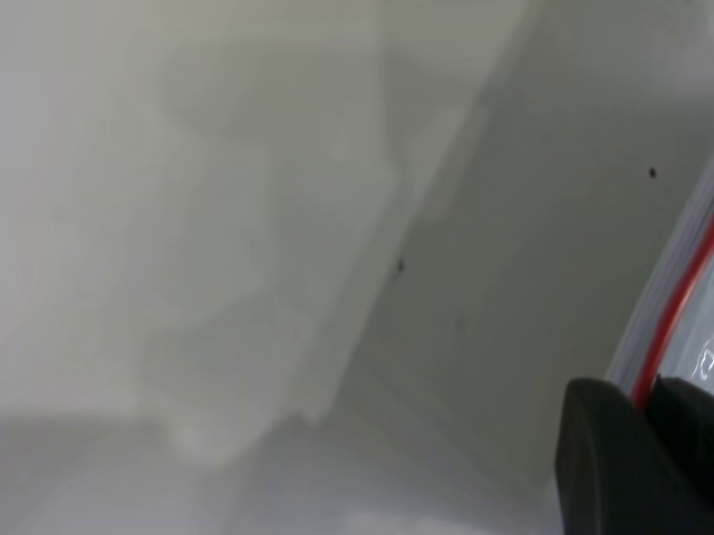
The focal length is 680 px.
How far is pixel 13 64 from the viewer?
0.167m

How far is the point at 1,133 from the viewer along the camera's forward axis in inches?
6.43

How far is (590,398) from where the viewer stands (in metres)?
0.121

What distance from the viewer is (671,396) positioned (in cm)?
11.7

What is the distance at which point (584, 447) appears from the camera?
0.121m

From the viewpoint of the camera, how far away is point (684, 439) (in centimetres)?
10.6

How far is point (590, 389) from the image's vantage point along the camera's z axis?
0.123 metres

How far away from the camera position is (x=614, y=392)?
0.119 m

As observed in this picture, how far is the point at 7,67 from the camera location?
0.166 meters
